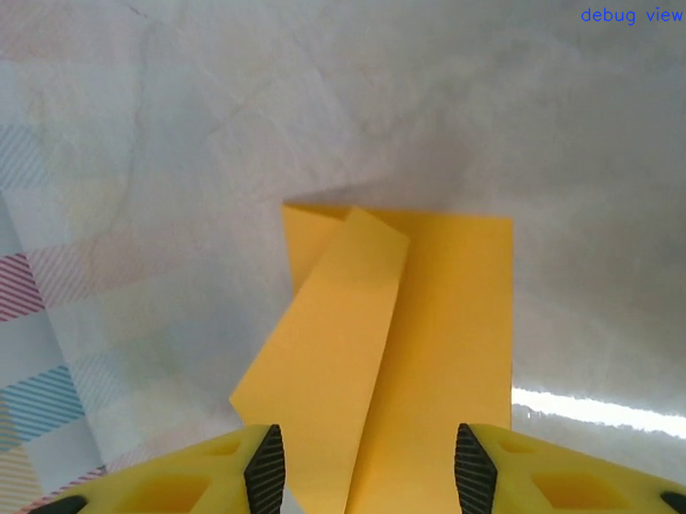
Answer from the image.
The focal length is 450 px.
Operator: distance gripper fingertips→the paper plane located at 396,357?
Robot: 7 cm
